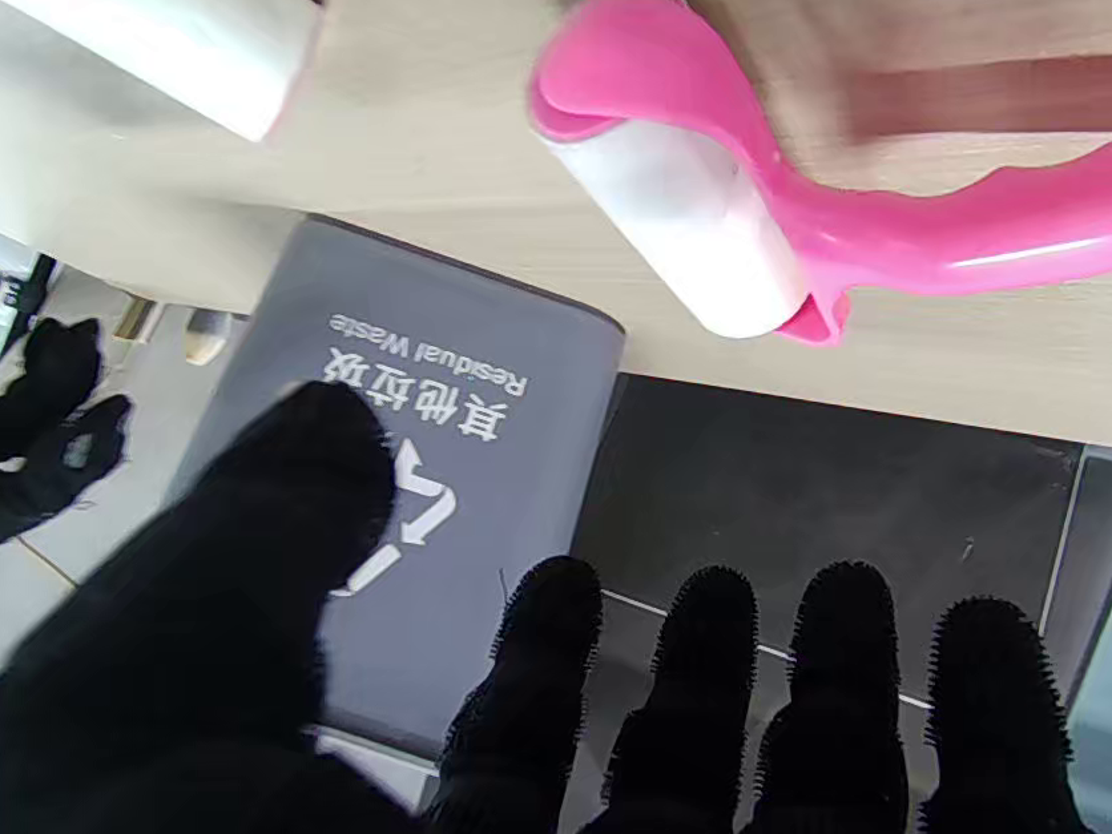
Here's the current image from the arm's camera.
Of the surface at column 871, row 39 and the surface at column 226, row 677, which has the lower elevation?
the surface at column 871, row 39

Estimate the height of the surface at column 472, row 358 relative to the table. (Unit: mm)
48 mm

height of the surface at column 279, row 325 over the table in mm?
64 mm

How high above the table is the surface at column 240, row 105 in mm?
42 mm

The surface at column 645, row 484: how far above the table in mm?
61 mm

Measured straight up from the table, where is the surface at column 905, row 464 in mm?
0 mm

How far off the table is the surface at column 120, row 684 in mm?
152 mm

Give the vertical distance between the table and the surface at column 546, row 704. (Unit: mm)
154 mm

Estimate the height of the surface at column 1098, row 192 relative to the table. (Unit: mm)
31 mm

